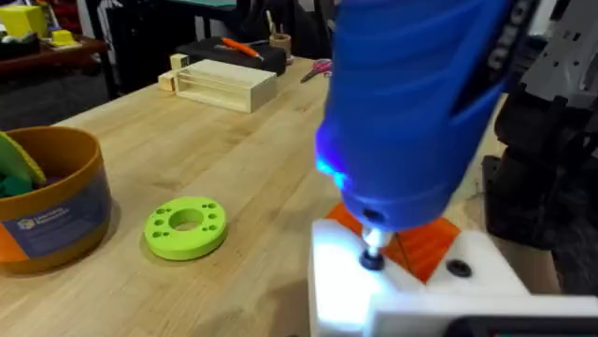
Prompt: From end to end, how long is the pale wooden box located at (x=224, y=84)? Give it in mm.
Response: 216 millimeters

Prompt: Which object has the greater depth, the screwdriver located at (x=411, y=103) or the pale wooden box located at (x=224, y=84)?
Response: the pale wooden box

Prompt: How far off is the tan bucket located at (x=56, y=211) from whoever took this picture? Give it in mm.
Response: 303 millimeters

